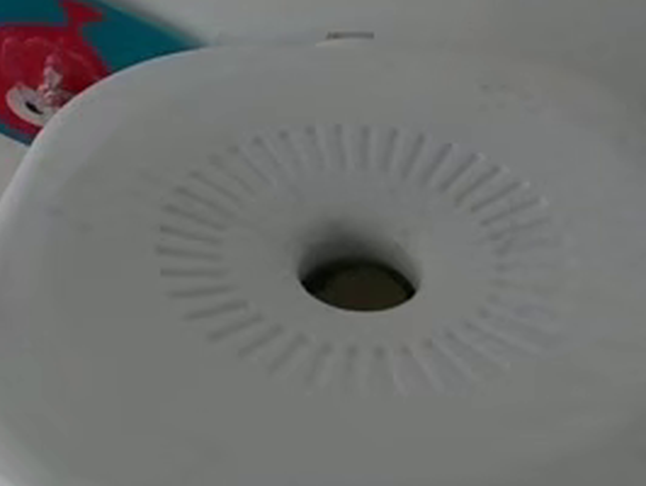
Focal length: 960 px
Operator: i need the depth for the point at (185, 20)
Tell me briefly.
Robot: 0.184 m.
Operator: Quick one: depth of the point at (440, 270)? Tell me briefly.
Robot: It's about 0.068 m away.
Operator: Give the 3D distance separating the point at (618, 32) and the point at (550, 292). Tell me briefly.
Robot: Around 0.110 m.
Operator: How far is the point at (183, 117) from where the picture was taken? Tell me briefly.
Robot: Looks like 0.073 m.
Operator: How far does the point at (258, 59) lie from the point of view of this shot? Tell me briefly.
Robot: 0.079 m from the camera.
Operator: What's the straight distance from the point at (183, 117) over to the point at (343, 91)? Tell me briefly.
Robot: approx 0.013 m
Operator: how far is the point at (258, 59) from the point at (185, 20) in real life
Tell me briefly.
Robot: Close to 0.111 m.
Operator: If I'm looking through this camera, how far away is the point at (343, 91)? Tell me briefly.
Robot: It's roughly 0.077 m from the lens.
